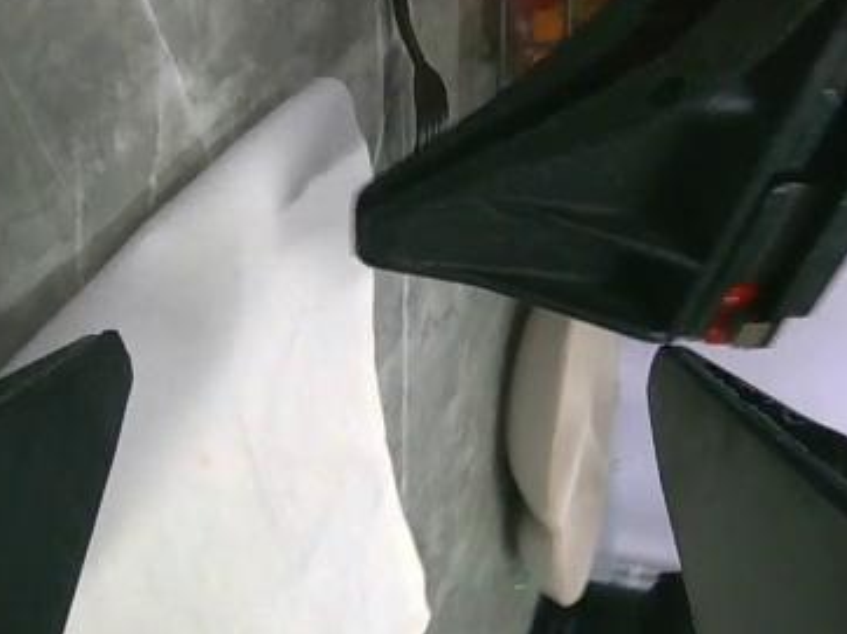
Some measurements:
the cloth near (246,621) sideways correction:
left by 4.2 centimeters
